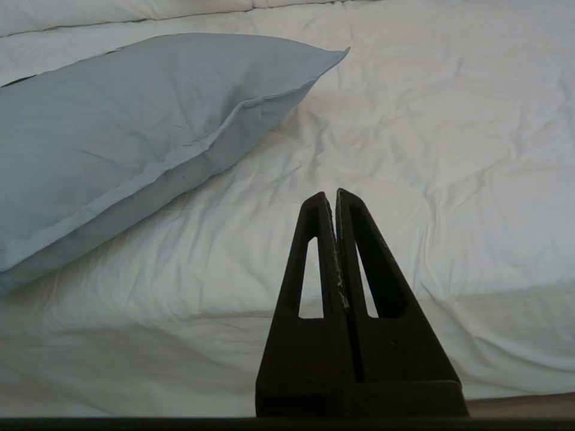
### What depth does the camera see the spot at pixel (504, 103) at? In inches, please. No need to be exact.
around 25 in

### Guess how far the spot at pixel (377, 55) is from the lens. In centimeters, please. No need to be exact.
around 81 cm

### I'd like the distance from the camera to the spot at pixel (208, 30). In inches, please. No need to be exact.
around 39 in

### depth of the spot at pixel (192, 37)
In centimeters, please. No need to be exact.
around 50 cm

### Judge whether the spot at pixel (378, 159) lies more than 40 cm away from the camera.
yes

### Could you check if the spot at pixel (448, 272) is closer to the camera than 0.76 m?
yes

